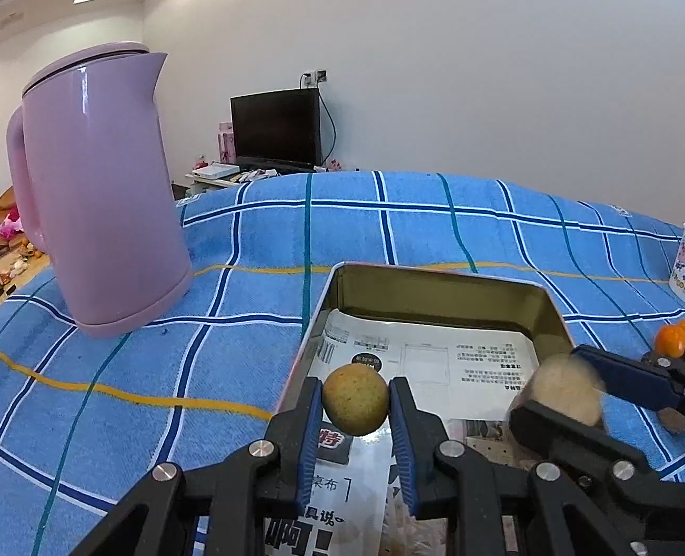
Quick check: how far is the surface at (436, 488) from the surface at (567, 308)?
~25.2 centimetres.
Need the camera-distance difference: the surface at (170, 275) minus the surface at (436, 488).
~18.8 centimetres.
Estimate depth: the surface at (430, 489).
~6.3 centimetres.
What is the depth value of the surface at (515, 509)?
~5.7 centimetres.
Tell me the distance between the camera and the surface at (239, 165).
~210.7 centimetres.
